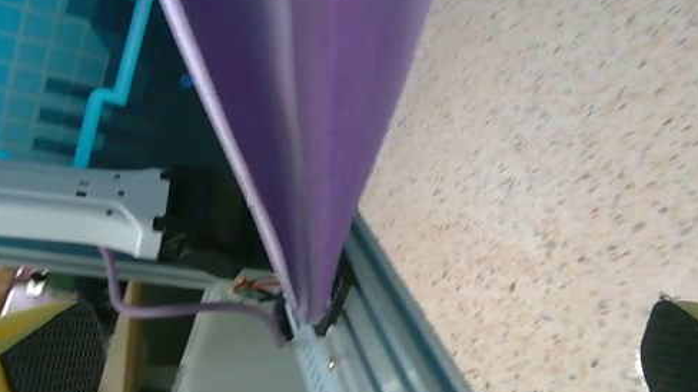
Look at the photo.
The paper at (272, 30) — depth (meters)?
0.098
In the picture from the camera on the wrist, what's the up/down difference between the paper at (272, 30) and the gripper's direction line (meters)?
up: 0.043
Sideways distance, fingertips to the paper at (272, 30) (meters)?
left: 0.017
